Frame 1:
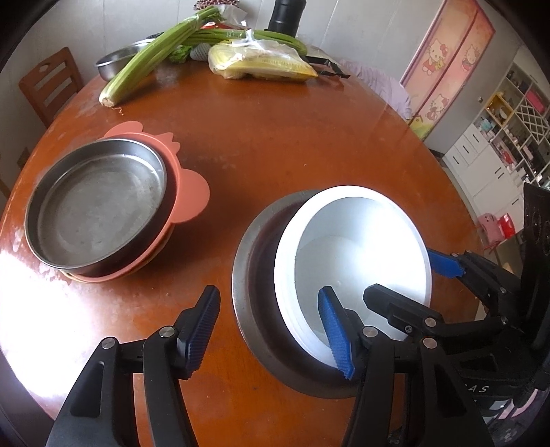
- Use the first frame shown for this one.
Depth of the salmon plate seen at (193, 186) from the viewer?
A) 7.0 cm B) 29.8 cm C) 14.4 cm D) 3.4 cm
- C
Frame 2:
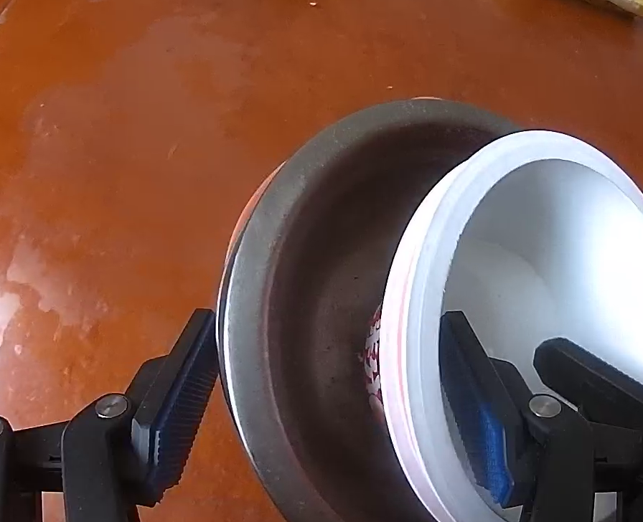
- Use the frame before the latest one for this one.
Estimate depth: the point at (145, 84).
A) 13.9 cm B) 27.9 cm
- B
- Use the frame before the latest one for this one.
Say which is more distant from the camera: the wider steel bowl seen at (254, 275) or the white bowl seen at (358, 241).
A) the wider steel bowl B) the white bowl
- B
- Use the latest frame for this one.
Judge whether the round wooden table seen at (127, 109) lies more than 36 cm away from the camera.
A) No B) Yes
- A
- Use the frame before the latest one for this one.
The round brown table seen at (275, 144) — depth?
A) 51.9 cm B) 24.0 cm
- B
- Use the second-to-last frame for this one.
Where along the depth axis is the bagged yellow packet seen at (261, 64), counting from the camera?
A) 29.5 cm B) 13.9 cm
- A
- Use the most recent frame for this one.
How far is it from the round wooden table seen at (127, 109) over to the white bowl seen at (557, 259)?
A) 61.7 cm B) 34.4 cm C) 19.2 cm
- C
